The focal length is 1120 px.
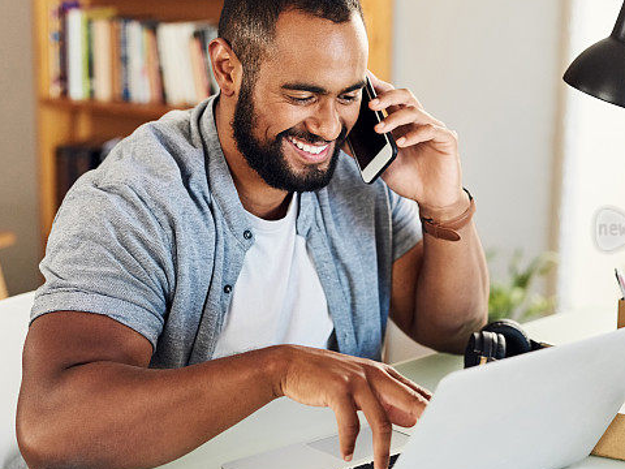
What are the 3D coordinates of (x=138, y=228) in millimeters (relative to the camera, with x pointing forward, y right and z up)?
(1401, -215, 7)

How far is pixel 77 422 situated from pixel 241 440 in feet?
0.73

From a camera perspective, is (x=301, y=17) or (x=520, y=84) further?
(x=520, y=84)

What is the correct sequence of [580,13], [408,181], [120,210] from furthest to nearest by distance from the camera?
[580,13] → [408,181] → [120,210]

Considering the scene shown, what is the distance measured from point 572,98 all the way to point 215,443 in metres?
1.97

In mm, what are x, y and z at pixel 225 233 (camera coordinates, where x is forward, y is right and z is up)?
(1524, -117, 1)

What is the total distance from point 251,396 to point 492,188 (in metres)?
2.10

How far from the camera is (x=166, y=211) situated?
1.45 m

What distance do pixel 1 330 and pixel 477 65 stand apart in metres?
1.89

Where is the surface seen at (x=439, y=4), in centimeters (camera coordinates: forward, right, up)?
(313, 36, 64)

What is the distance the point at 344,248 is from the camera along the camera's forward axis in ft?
5.48

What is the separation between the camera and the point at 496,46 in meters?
3.09

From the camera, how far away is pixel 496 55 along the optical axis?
10.1ft

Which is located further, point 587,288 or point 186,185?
point 587,288

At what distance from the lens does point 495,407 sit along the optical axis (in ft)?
3.31

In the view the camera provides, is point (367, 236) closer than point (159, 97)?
Yes

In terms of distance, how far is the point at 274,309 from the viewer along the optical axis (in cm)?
160

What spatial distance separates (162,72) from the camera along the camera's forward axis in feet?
10.7

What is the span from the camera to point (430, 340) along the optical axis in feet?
5.74

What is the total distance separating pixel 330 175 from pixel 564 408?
1.85ft

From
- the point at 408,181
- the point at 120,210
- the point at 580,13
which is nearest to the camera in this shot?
the point at 120,210

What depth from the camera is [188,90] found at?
3252 millimetres

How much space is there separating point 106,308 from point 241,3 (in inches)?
18.7
